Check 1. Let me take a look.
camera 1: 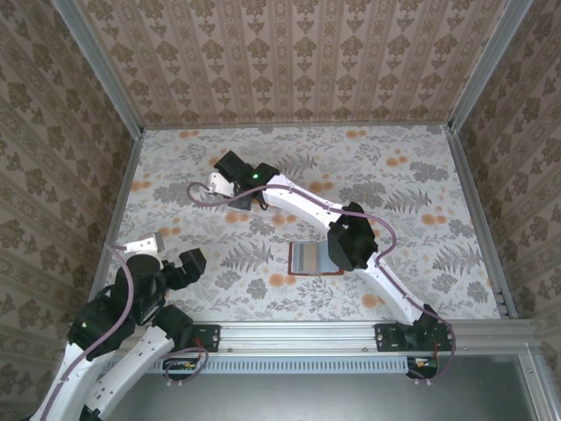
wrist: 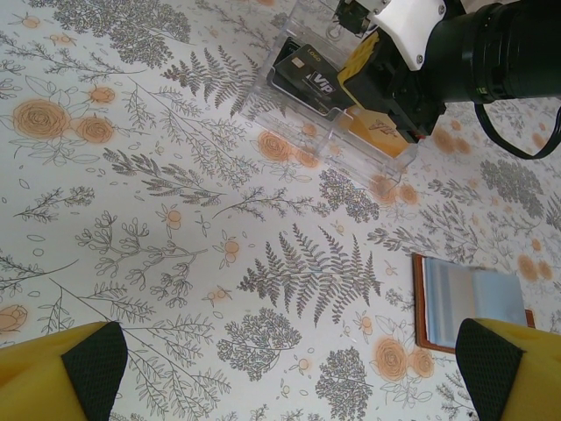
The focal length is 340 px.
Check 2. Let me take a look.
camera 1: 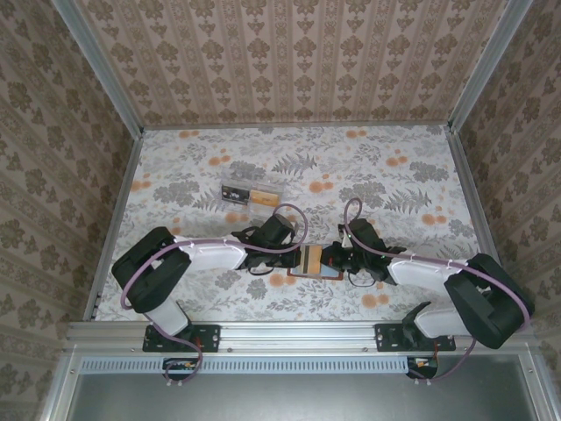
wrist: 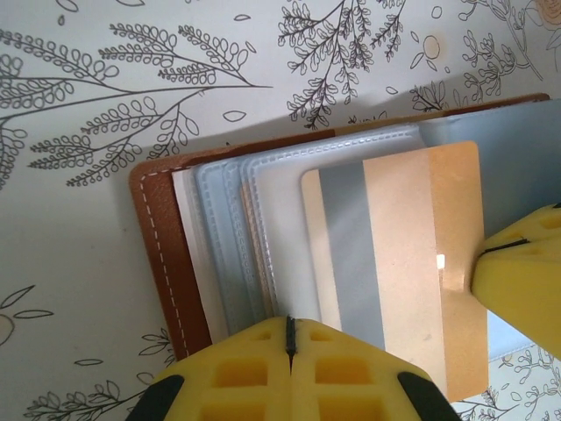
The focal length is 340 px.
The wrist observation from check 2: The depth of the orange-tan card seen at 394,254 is 10.0cm.
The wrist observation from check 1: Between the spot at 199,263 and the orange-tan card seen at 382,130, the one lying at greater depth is the orange-tan card seen at 382,130.
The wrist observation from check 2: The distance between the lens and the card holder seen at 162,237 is 8.4cm.
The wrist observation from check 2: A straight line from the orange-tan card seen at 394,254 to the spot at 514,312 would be 3.5cm long.
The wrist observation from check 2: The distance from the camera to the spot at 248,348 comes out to 7.4cm.
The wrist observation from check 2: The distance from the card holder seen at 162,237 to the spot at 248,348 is 3.4cm.
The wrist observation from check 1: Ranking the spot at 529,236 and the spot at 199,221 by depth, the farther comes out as the spot at 529,236.
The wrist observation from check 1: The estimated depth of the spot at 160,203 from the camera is 30.1cm.
